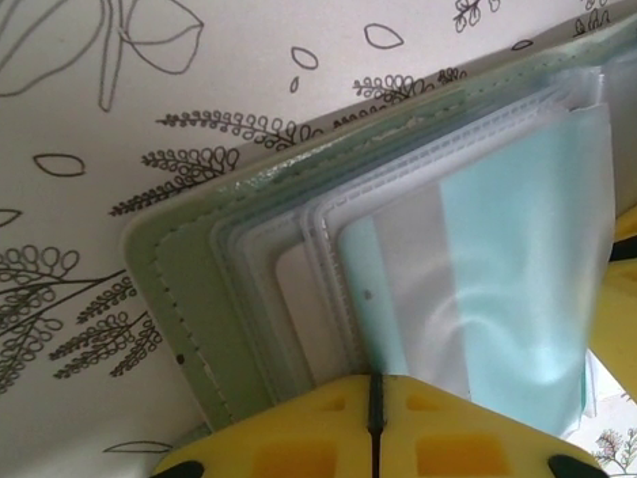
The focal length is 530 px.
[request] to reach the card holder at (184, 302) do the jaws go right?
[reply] No.
